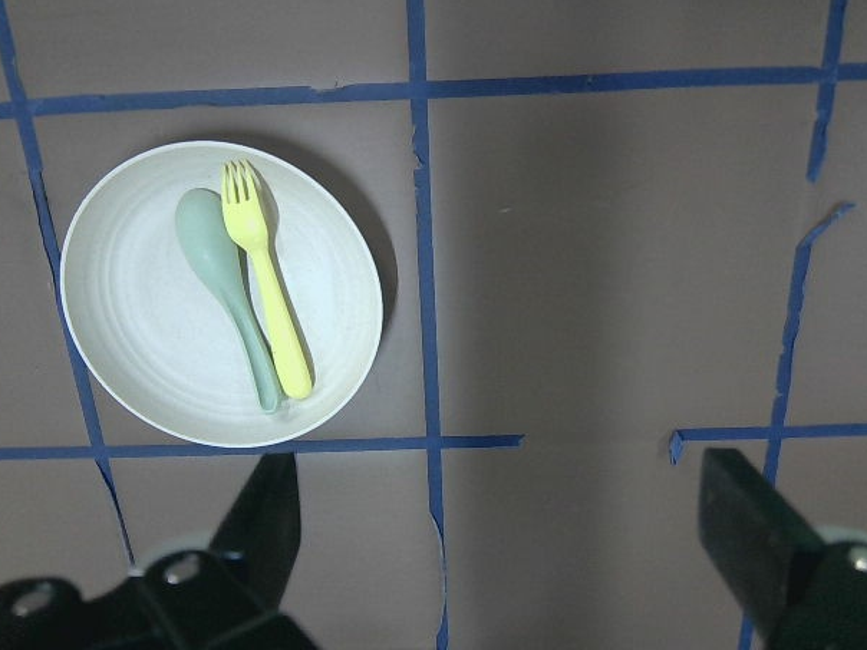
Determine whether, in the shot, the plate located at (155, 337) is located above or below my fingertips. above
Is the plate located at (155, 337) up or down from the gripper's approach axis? down
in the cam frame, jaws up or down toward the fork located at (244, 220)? up
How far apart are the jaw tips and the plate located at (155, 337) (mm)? 350mm
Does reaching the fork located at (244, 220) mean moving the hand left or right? left
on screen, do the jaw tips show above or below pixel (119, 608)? above
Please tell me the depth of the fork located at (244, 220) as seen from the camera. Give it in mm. 402mm
